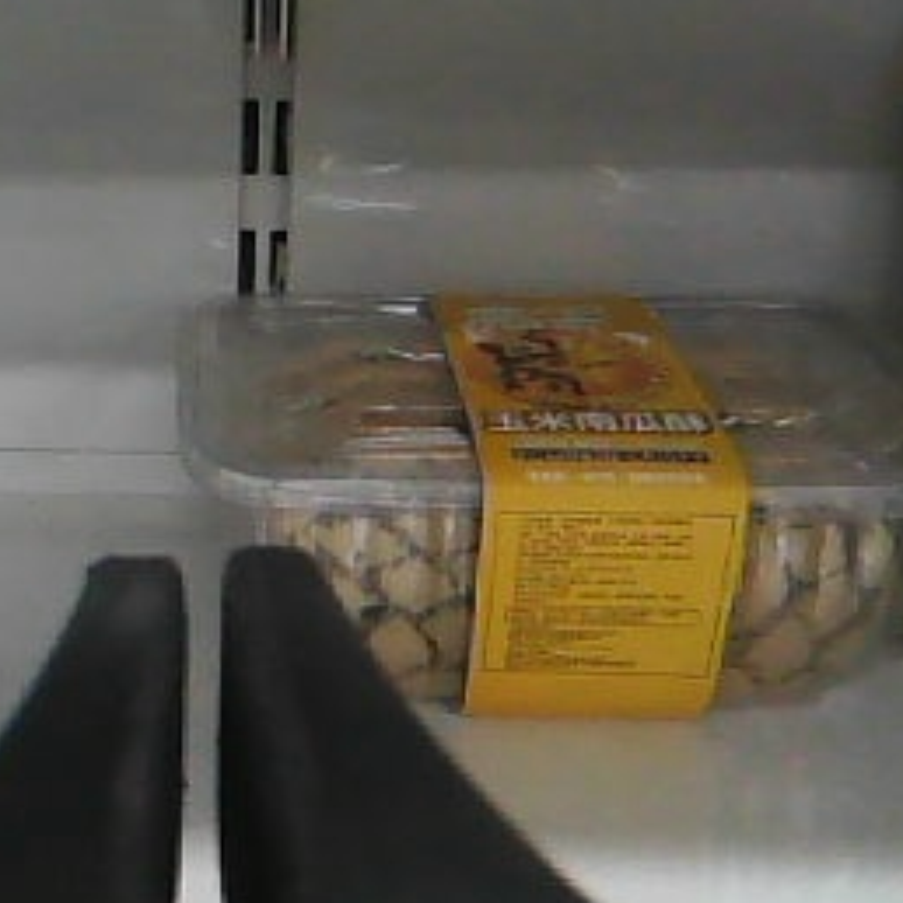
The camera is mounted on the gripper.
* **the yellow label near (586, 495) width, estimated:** 7 centimetres
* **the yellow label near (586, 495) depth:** 49 centimetres
